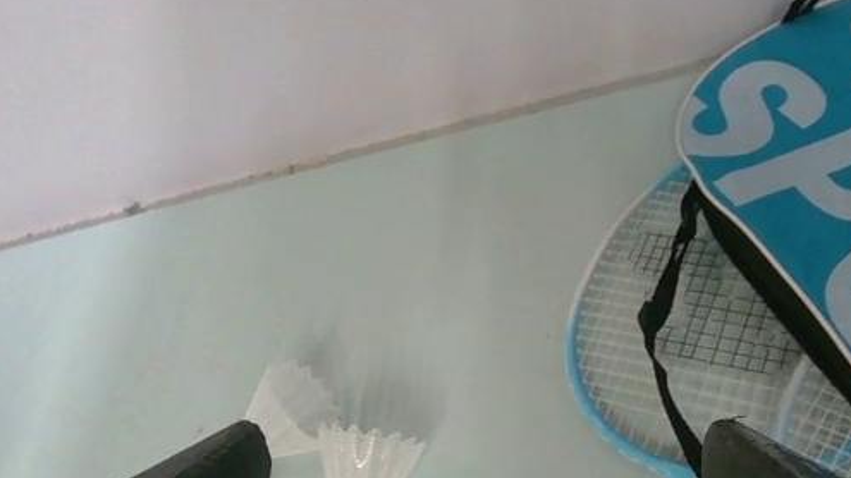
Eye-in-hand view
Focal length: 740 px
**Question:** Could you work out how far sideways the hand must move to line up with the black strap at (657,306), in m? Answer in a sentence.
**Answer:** The TCP must translate sideways to align with the black strap at (657,306), by 0.102 meters right.

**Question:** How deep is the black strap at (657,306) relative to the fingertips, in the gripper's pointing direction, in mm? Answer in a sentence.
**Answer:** The axial distance from the jaws to the black strap at (657,306) is 212 millimeters.

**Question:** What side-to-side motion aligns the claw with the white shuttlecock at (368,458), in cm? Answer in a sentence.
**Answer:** The arm's lateral step to align the jaws with the white shuttlecock at (368,458) is 6.3 centimeters left.

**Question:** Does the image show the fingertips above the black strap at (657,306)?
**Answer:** No.

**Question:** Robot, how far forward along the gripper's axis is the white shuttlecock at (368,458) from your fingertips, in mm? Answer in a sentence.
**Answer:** The along-axis distance from the fingertips to the white shuttlecock at (368,458) works out to 132 millimeters.

